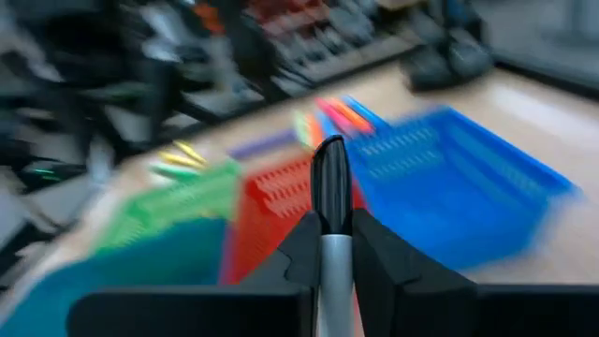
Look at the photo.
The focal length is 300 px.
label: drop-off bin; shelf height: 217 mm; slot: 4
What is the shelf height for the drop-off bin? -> The shelf height for the drop-off bin is 217 mm.
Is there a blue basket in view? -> Yes, there is.
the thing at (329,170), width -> 13mm
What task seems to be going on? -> Picking up or placing a pen-like object
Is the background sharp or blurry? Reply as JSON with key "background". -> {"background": "blurry"}
